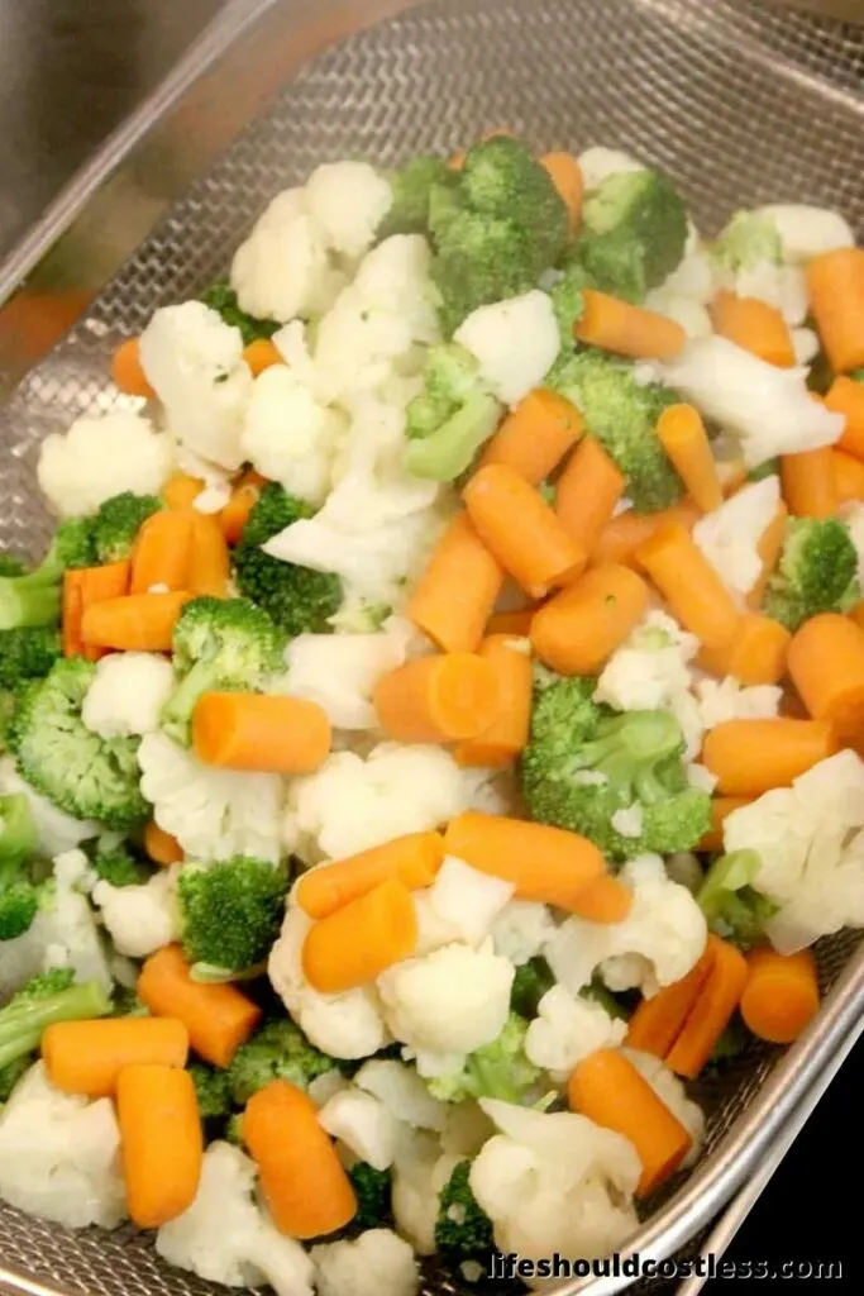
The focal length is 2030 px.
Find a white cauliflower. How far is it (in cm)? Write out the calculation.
Location: (635, 938)
Opposite edges: (554, 975), (697, 905)
Apparent size = √((697 − 554)² + (975 − 905)²) = 159 px
Real size ≈ 3.8 cm
Depth = focal length × real size ÷ apparent size = 2030 × 3.8 ÷ 159 = 48.5 cm
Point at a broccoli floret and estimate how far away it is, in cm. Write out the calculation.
Location: (75, 751)
Opposite edges: (33, 681), (124, 829)
Apparent size = √((124 − 33)² + (829 − 681)²) = 174 px
Real size ≈ 4.4 cm
Depth = focal length × real size ÷ apparent size = 2030 × 4.4 ÷ 174 = 51.3 cm
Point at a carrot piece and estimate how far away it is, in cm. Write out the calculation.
Location: (528, 857)
Opposite edges: (445, 829), (596, 880)
Apparent size = √((596 − 445)² + (880 − 829)²) = 159 px
Real size ≈ 3.7 cm
Depth = focal length × real size ÷ apparent size = 2030 × 3.7 ÷ 159 = 47.2 cm
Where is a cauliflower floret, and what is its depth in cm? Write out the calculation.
Location: (210, 804)
Opposite edges: (139, 762), (280, 846)
Apparent size = √((280 − 139)² + (846 − 762)²) = 164 px
Real size ≈ 4.0 cm
Depth = focal length × real size ÷ apparent size = 2030 × 4.0 ÷ 164 = 49.5 cm
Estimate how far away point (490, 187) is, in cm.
52.3
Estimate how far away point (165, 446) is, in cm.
55.3
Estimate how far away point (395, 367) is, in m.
0.532
